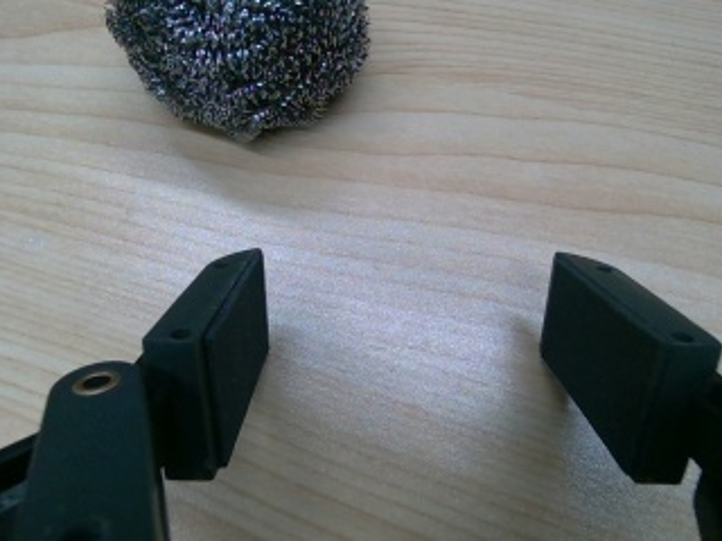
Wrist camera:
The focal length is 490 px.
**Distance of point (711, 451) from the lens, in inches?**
2.5 in.

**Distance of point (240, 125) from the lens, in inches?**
5.0 in.

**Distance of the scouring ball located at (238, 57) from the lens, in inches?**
4.4 in.

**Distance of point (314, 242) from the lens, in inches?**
4.8 in.

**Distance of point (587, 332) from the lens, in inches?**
3.1 in.

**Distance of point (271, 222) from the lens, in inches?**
4.9 in.

